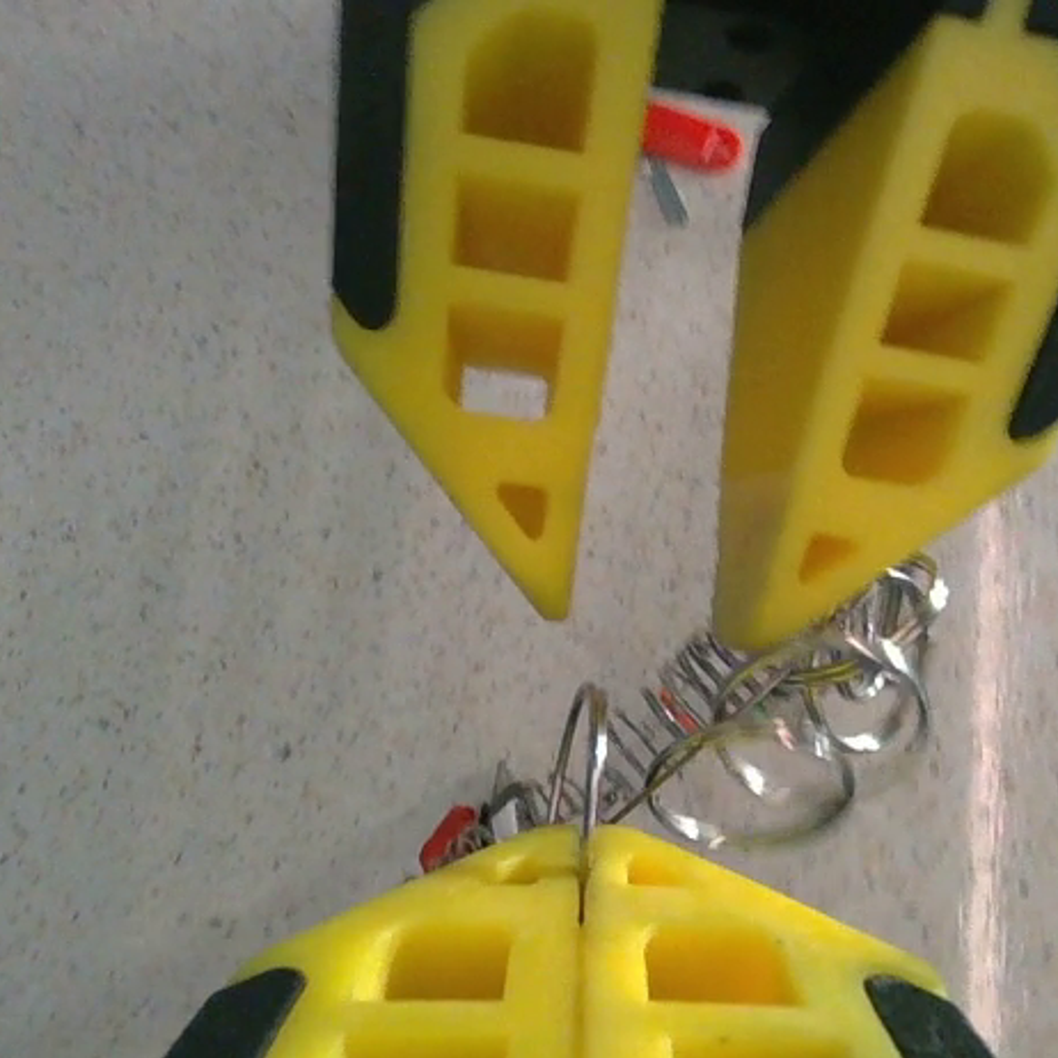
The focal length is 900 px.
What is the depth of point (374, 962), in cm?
6.6
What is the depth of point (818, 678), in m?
0.311
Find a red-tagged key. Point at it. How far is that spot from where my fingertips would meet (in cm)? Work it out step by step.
Where the fingertips would meet: pixel (582, 875), depth ≈ 9.3 cm
Red-tagged key: pixel (461, 818), depth ≈ 31.3 cm
Ahead = object depth - fingertip depth = 31.3 - 9.3 = 22.0 cm
Right of the fingertips ≈ -3.9 cm
Down from the fingertips ≈ 6.1 cm
Distance = sqrt(ahead^2 + right^2 + down^2) = sqrt(22.0^2 + (-3.9)^2 + 6.1^2) = 23.2 cm
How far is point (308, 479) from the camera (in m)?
0.344
